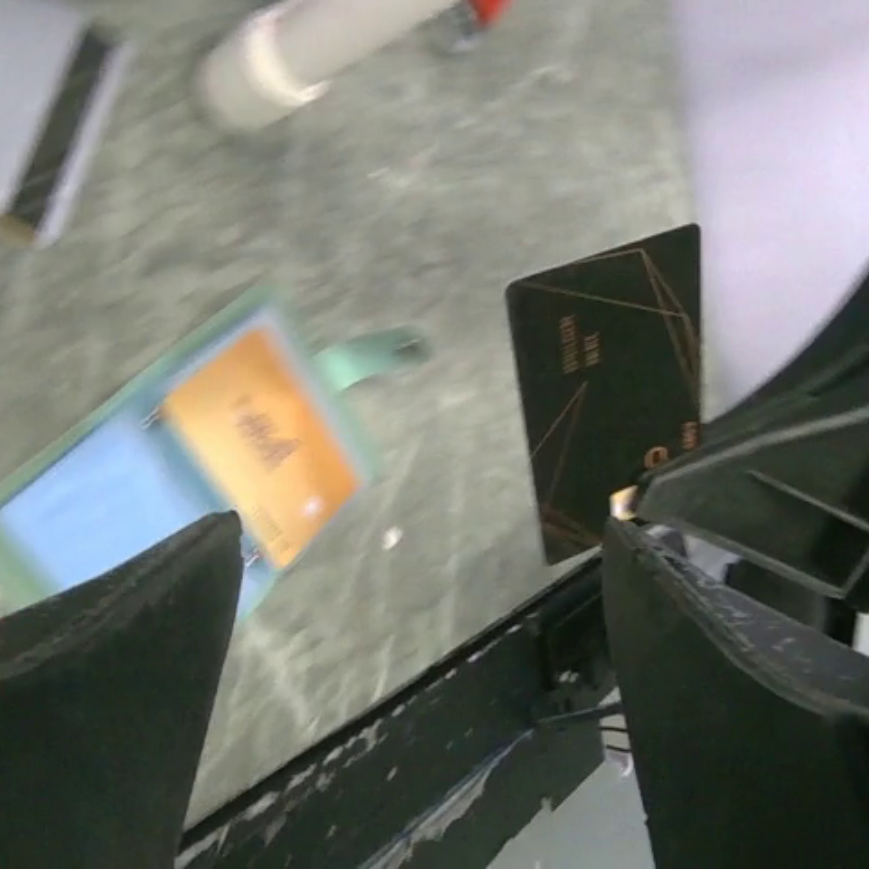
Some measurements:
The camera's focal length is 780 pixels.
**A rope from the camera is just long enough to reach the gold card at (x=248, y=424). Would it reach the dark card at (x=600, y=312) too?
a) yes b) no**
a)

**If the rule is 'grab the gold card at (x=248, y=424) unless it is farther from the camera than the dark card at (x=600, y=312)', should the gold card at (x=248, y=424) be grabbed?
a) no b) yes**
a)

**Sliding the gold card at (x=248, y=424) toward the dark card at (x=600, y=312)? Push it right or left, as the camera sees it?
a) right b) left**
a)

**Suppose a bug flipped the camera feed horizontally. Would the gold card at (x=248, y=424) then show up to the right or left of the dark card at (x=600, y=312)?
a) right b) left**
a)

